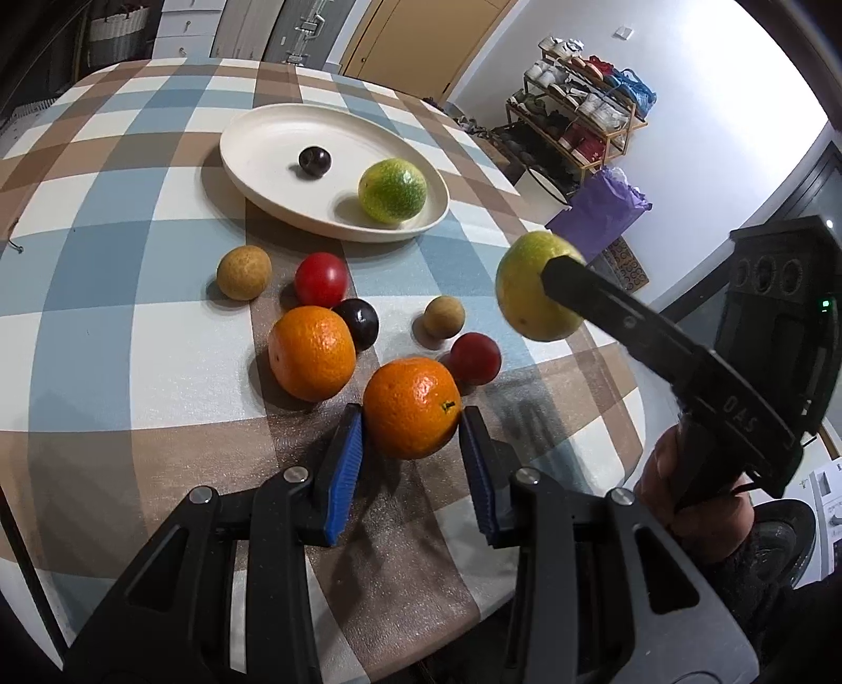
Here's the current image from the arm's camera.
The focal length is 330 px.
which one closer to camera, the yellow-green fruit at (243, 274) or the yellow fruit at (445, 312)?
The yellow-green fruit.
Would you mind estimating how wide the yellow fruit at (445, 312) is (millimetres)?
~33 mm.
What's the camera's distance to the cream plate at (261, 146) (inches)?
~11.1 in.
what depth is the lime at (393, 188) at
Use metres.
~0.261 m.
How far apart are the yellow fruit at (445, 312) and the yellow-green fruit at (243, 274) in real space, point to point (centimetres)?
~14.9 cm.
